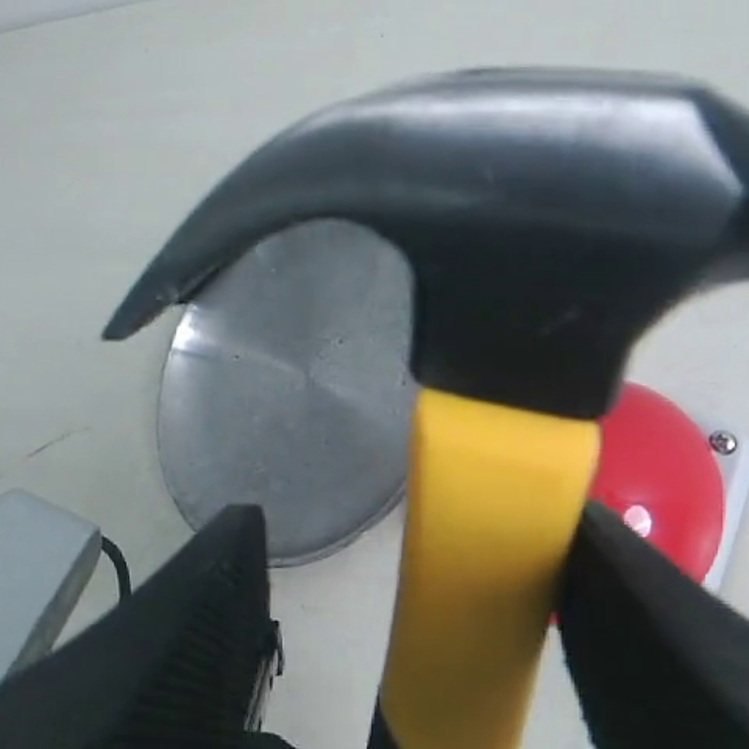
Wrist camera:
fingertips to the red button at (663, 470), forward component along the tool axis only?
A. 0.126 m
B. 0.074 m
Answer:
A
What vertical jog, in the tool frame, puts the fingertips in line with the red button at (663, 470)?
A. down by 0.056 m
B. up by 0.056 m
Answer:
A
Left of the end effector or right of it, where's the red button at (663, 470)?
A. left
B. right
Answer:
B
